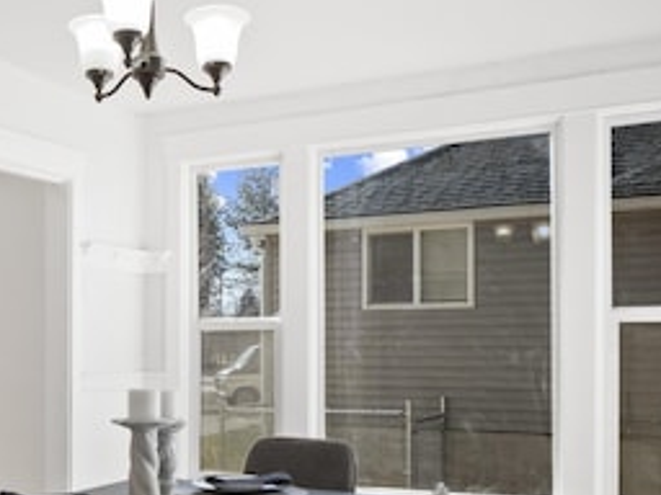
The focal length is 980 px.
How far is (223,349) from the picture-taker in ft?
17.5

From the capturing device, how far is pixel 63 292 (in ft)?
15.4

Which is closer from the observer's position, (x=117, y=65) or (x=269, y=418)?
(x=117, y=65)

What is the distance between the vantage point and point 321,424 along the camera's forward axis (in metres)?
5.08

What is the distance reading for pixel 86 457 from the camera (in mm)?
4689

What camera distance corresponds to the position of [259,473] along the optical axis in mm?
3445

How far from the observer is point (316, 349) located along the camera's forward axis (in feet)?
16.8

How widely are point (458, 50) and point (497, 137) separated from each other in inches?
22.4

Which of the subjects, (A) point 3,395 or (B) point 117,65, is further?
(A) point 3,395

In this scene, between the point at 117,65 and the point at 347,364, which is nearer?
the point at 117,65

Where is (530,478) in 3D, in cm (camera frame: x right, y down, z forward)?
(91, 108, 473)

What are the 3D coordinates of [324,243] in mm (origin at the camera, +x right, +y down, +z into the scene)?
(-47, -14, 5222)

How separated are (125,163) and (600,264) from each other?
2396 millimetres

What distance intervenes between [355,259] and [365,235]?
0.13 m

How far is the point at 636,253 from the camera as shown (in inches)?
184

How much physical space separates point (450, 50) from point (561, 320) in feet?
4.24

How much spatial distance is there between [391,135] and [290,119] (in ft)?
1.71

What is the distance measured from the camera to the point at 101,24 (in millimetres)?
2584

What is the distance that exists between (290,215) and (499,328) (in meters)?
1.19

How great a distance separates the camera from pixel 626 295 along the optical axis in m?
4.65

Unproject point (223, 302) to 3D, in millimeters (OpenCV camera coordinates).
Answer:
(-585, 301, 5367)
